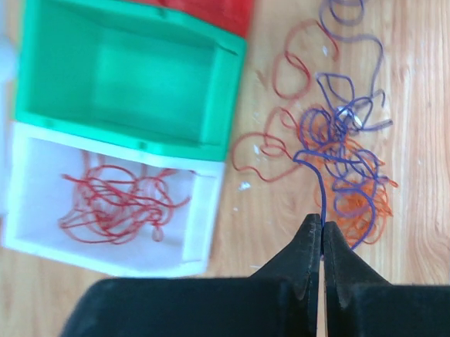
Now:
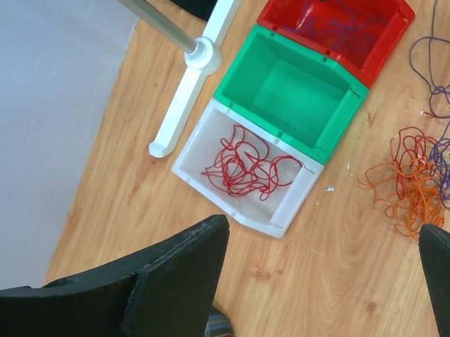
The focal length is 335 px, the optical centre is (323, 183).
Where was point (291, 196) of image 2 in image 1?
[196, 217]
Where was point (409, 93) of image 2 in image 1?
[300, 27]
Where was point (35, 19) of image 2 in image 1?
out of view
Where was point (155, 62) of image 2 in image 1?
out of view
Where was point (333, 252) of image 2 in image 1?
hidden
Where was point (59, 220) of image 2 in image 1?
out of view
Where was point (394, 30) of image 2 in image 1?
out of view
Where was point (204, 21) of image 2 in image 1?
out of view
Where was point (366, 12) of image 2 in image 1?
out of view
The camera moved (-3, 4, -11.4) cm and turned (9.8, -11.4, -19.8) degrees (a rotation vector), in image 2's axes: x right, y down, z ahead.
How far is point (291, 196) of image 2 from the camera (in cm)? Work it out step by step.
In image 1: (196, 217)
Lens distortion: small
With the camera's turn undone = (196, 217) rotated by (-9.8, 11.4, 19.8) degrees = (251, 239)
Shift in y = 239 - 196 = 43 px
Pixels from centre = 239 - 183 = 56 px
Depth = (focal length * move down - pixels from centre * move ahead) / shift = (335 * 4 - 56 * (-11.4)) / 43 = (1340 - (-638.4)) / 43 = 1978.4 / 43 = 46.0 cm
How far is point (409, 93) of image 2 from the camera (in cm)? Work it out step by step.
In image 1: (300, 27)
Lens distortion: small
With the camera's turn undone = (300, 27) rotated by (-9.8, 11.4, 19.8) degrees = (408, 101)
Shift in y = 101 - 93 = 8 px, too small to triangulate
Depth ~ 46.9 cm
